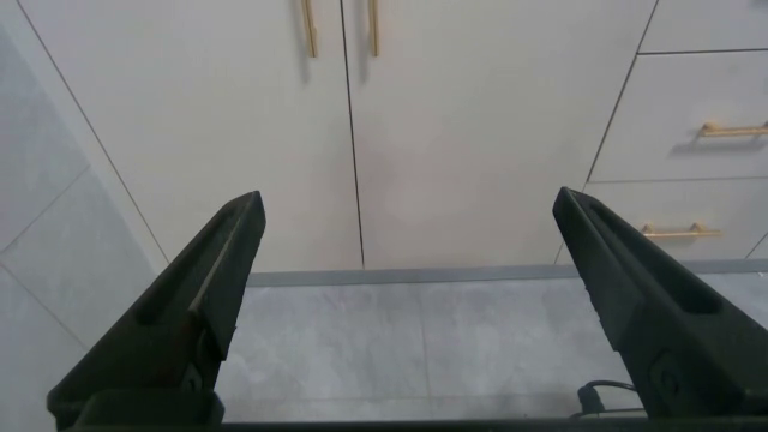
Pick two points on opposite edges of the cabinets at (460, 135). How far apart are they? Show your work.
True span ≈ 99.1 cm
Edges: (96, 135), (699, 135)
Span in the image = 699 - 96 = 603 px
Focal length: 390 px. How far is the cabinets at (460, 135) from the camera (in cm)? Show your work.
Distance = focal length · true span / span in the image = 390 · 99.1 / 603 = 64.1 cm
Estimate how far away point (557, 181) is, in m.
0.705
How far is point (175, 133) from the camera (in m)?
0.599
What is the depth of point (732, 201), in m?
0.756
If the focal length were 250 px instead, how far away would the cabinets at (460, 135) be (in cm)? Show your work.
Distance = focal length · true span / span in the image = 250 · 99.1 / 603 = 41.1 cm
